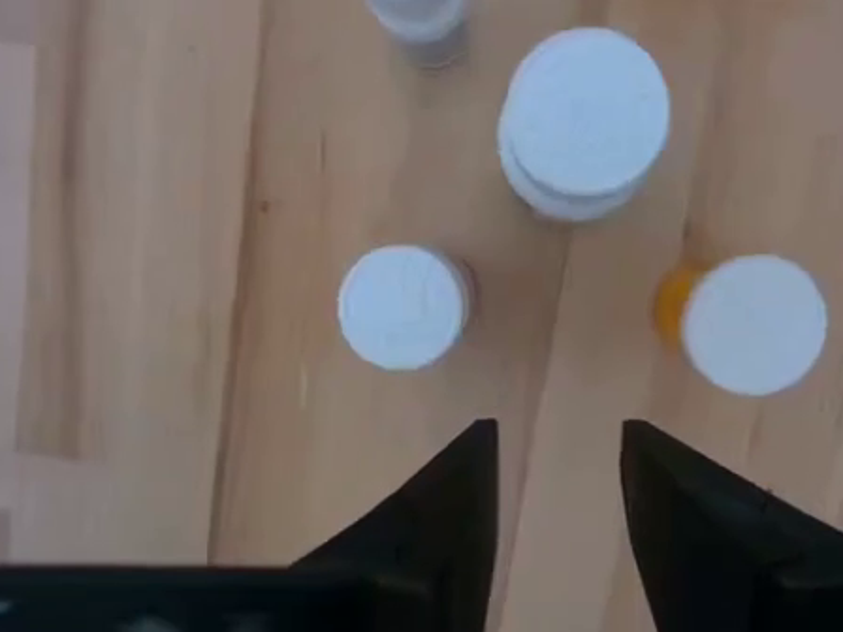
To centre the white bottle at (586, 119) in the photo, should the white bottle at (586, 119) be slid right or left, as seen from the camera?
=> Left
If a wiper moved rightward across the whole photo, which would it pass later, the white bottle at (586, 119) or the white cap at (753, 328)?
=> The white cap
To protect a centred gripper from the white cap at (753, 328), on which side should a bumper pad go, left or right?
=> Right
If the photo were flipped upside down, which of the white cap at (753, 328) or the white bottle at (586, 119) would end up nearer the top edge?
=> The white cap
